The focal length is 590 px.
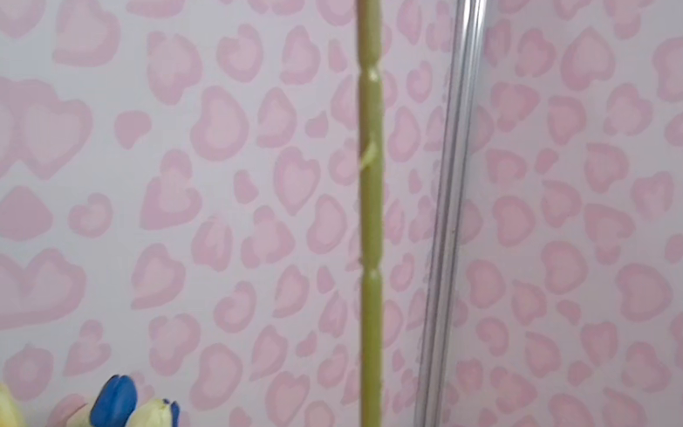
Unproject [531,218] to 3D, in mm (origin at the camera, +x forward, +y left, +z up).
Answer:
(849, -280, -10)

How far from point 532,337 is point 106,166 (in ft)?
2.05

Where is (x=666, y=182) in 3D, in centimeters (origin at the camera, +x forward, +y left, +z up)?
(72.0, -40.9, 3.5)

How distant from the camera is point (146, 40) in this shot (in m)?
0.57

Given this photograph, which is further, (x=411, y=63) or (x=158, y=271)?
(x=411, y=63)

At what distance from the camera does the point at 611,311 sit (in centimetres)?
77.5

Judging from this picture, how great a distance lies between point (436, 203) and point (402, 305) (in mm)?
159

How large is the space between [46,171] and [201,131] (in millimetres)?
156

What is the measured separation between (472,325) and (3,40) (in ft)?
2.35

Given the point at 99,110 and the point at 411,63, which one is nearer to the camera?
the point at 99,110

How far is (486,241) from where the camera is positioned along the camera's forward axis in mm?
903

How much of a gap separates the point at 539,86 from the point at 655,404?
1.419 feet

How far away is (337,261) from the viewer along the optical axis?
78.3 cm

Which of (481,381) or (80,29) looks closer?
(80,29)

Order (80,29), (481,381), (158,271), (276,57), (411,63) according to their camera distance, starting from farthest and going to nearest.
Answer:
(481,381), (411,63), (276,57), (158,271), (80,29)

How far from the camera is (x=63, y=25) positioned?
0.52 m

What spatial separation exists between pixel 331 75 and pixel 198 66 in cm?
18.4

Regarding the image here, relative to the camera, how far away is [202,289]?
0.64 metres

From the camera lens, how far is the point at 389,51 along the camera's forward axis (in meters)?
0.79

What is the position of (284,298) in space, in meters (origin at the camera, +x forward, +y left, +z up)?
(0.727, 0.069, -0.101)

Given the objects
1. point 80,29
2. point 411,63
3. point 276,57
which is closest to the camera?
point 80,29

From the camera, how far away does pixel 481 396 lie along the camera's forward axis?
0.92m

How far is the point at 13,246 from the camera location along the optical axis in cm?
50.6
